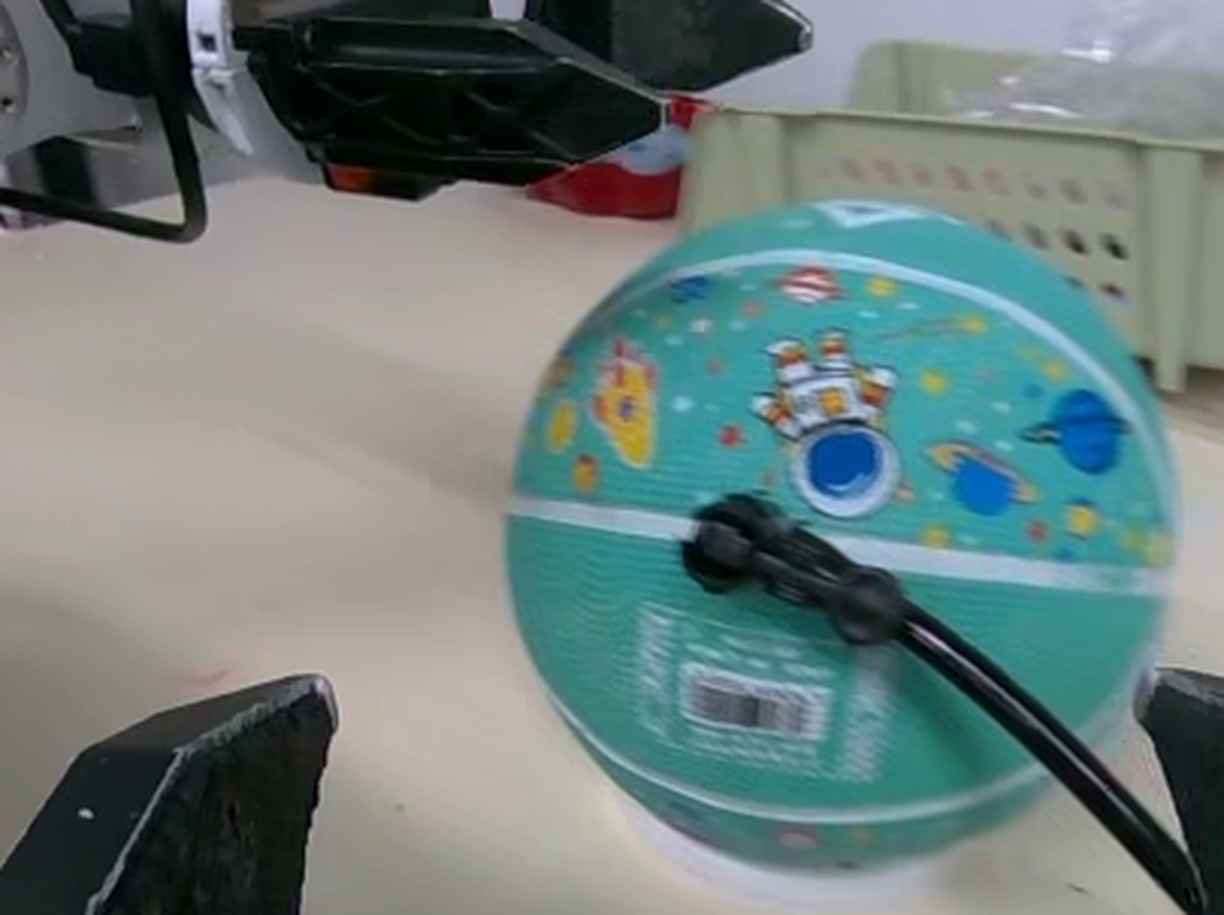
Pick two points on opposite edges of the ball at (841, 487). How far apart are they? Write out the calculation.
True size ~ 15.9 cm
Edges: (841, 203), (841, 871)
Size in pixels = 871 - 203 = 668 px
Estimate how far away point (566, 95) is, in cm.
22.0
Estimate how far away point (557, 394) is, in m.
0.29
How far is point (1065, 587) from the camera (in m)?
0.25
